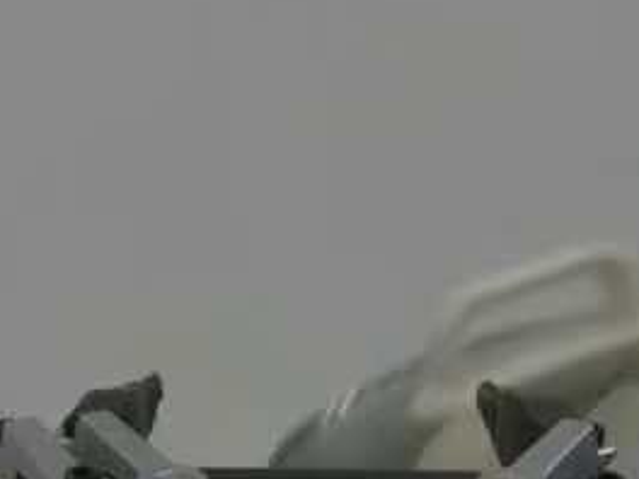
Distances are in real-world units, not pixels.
The distance from the point at (354, 313) to the point at (219, 78) is 23.5 cm.
The z-distance from the camera to the point at (219, 78) is 66.2 cm.
From where the picture was taken, the point at (47, 376) is about 66.0 cm away.
A straight line from the point at (148, 296) to the point at (265, 390) would be 13.1 cm long.
From the lens, the point at (354, 313) is about 71.0 cm away.
Looking through the camera, the point at (148, 296) is about 67.0 cm away.
The distance between the camera and the point at (536, 95) comes out to 72.6 cm.
